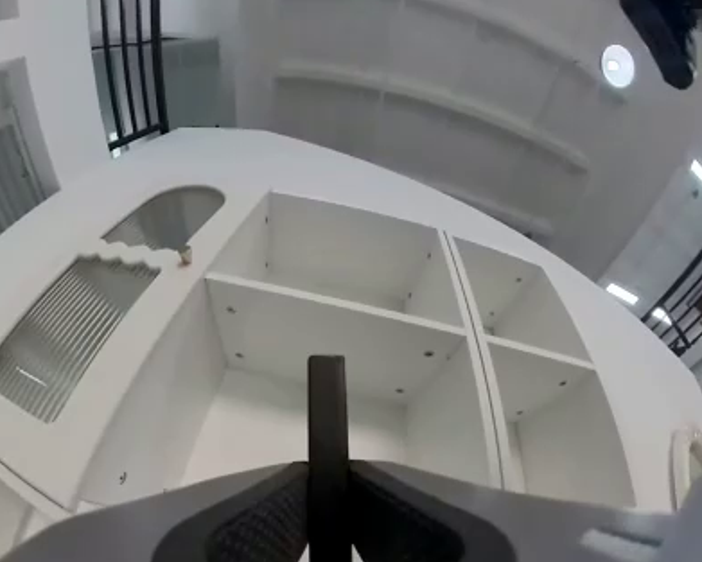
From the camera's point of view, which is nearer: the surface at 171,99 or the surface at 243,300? the surface at 243,300
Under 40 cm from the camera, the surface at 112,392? yes
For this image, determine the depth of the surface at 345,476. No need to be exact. 9 cm
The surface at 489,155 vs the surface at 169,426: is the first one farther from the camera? yes
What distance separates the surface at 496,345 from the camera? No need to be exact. 37 cm
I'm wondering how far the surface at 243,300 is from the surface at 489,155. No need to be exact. 432 cm
